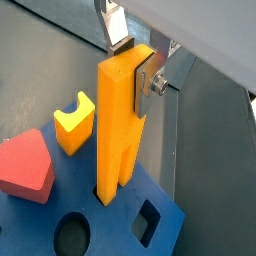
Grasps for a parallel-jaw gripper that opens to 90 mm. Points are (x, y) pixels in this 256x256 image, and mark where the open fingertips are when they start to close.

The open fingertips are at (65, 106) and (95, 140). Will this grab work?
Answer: Yes

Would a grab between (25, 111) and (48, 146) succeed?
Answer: No

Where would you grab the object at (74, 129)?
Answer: [[49, 125], [98, 131]]

